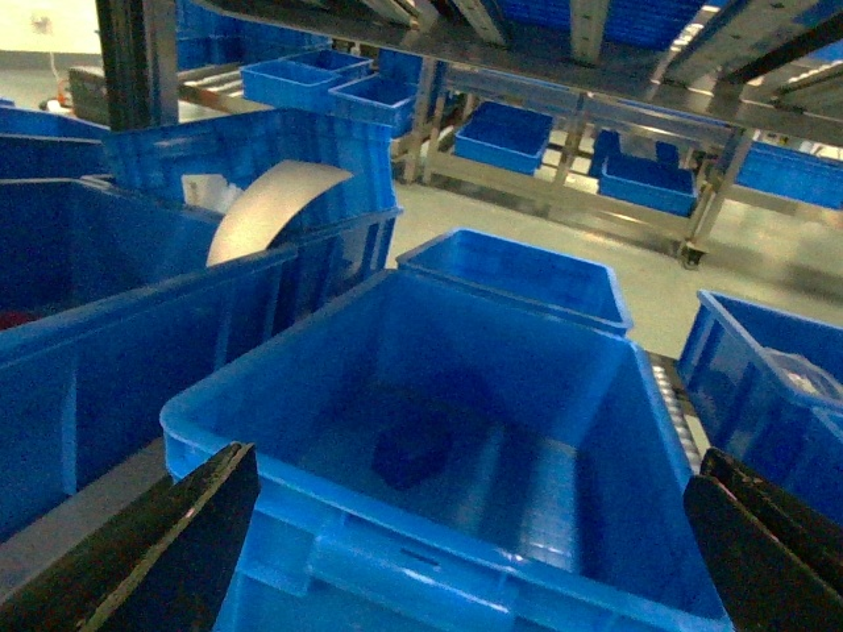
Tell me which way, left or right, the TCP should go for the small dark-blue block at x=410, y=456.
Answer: The answer is left.
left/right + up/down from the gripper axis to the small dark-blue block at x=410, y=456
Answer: The gripper should go 2.8 cm to the left and 29.6 cm down.
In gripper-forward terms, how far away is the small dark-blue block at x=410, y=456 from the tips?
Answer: 30.0 cm more.
